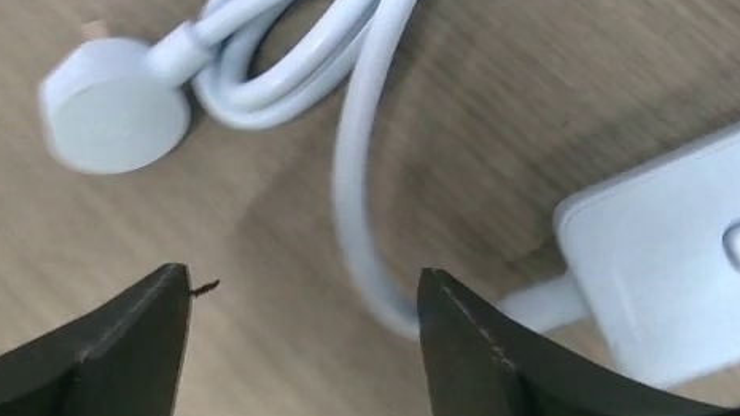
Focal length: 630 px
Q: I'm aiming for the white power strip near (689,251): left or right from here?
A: right
